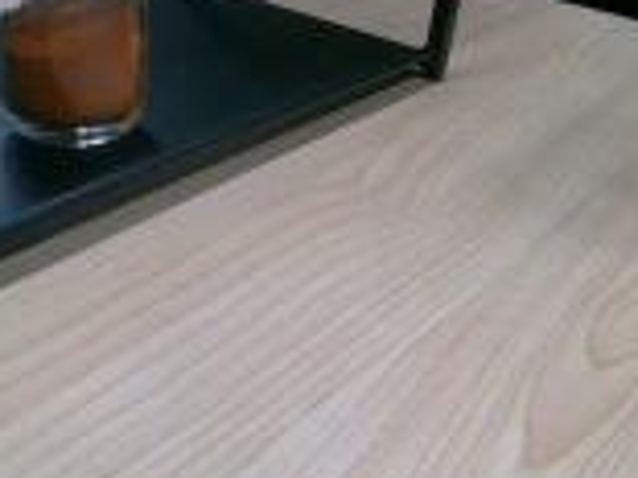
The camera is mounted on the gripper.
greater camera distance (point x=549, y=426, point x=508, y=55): point x=508, y=55
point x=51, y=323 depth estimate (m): 0.269
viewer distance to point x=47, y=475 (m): 0.212
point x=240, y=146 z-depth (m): 0.391
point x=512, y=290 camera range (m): 0.322
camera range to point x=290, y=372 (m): 0.264
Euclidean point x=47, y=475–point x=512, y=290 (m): 0.178
